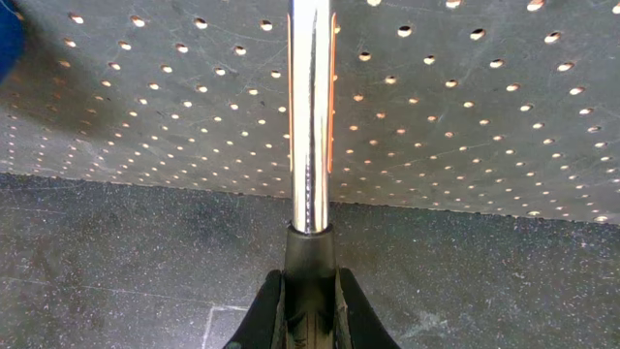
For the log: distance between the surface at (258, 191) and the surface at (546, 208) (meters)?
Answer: about 0.249 meters
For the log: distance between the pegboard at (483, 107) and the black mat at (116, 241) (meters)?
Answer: about 0.315 meters
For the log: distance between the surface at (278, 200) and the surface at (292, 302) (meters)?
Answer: about 0.214 meters
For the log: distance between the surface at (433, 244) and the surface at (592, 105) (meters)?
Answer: about 0.159 meters
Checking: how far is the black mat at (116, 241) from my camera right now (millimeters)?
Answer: about 294 millimeters
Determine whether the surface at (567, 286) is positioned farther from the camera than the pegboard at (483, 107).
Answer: yes
